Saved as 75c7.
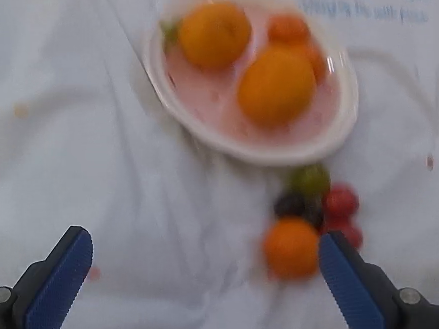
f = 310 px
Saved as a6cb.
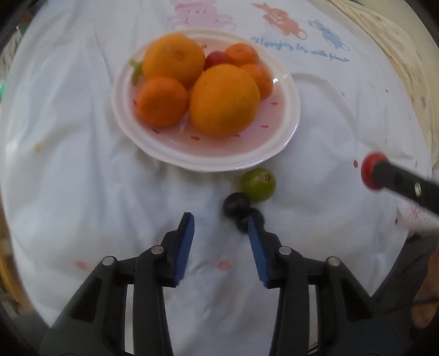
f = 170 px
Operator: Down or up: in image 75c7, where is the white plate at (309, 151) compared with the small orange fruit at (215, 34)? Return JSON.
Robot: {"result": "down"}
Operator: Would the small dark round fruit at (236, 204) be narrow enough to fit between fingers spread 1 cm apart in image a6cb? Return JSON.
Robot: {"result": false}
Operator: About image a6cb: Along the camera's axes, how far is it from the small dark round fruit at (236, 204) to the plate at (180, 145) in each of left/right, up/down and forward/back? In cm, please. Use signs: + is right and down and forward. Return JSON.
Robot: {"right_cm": -4.8, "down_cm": -5.0, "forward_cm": 0.5}
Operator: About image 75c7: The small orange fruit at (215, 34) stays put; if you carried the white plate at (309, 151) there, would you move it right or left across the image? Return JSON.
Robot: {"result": "left"}
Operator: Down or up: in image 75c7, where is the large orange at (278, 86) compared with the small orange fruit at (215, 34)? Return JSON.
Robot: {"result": "down"}
